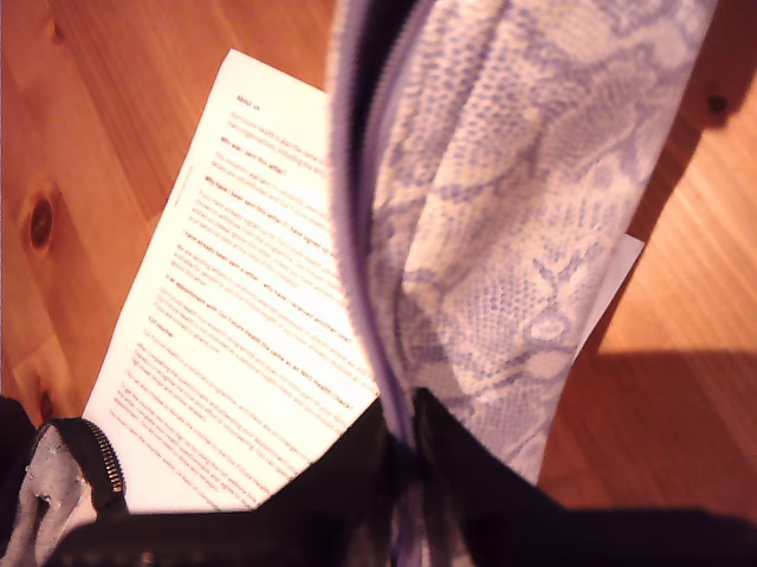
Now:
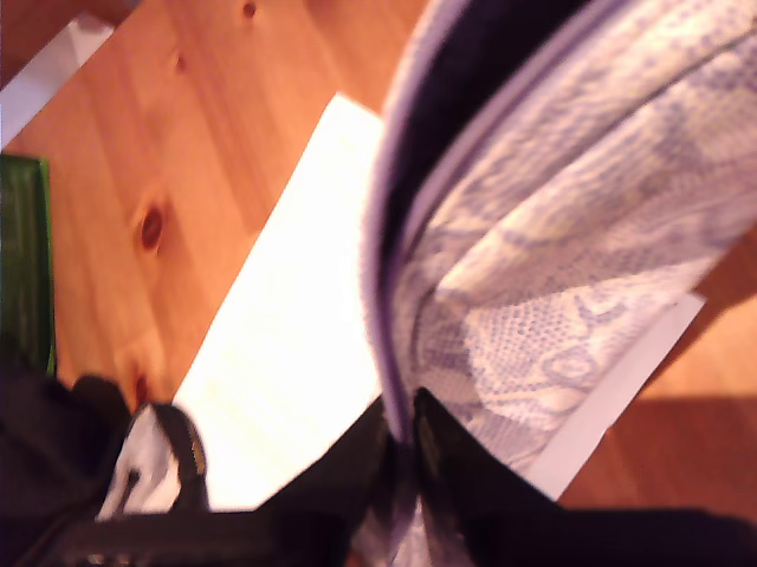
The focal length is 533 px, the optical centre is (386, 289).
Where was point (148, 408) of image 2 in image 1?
[50, 427]
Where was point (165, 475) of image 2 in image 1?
[78, 501]
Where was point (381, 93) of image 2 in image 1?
[280, 46]
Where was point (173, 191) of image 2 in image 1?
[60, 179]
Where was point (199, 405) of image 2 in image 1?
[109, 417]
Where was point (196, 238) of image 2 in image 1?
[90, 229]
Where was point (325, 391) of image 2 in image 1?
[247, 389]
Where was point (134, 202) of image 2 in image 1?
[20, 195]
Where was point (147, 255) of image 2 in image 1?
[38, 254]
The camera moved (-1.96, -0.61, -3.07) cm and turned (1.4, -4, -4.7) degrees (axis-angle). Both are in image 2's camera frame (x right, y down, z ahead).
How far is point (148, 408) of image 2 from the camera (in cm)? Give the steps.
In image 1: (50, 427)
Lens distortion: small
Corrected for the turn = (50, 427) rotated by (-1.4, 4, 4.7) degrees = (88, 409)
Shift in x = 88 - 148 = -60 px
Pixels from centre = 88 - 386 = -298 px
Depth = (focal length × move right - pixels from centre × move ahead) / shift = (533 × (-1.96) - (-298) × (-3.07)) / (-60) = (-1044.68 - 914.86) / (-60) = -1959.54 / (-60) = 32.7 cm
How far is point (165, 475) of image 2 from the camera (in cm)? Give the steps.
In image 1: (78, 501)
Lens distortion: small
Corrected for the turn = (78, 501) rotated by (-1.4, 4, 4.7) degrees = (107, 484)
Shift in x = 107 - 165 = -58 px
Pixels from centre = 107 - 386 = -279 px
Depth = (focal length × move right - pixels from centre × move ahead) / shift = (533 × (-1.96) - (-279) × (-3.07)) / (-58) = (-1044.68 - 856.53) / (-58) = -1901.21 / (-58) = 32.8 cm
